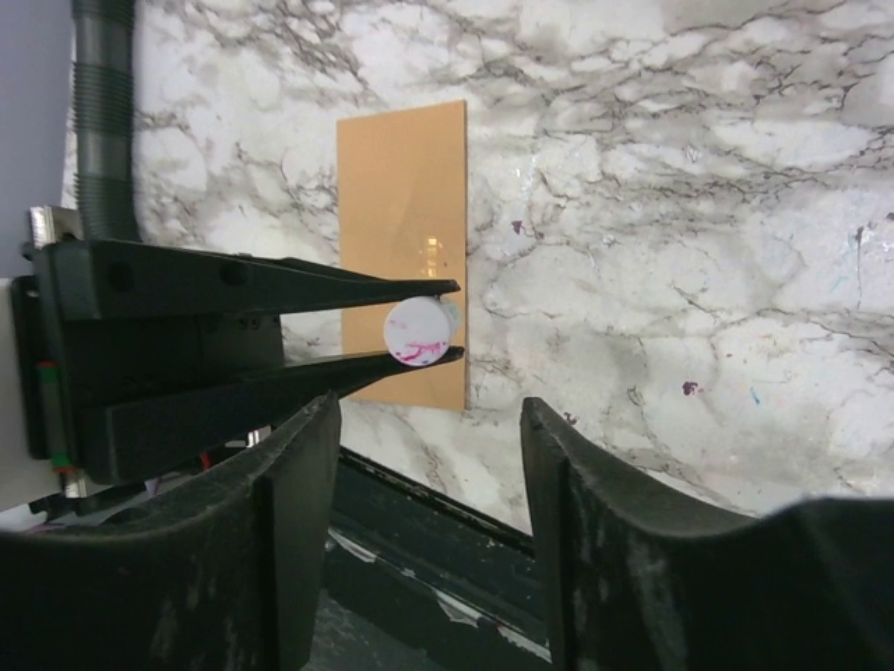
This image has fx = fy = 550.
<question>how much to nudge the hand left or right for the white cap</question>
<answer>0.004 m to the left</answer>
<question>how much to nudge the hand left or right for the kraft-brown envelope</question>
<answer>0.030 m to the left</answer>
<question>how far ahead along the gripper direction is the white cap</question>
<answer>around 0.039 m</answer>
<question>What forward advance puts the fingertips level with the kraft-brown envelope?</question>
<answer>around 0.282 m</answer>
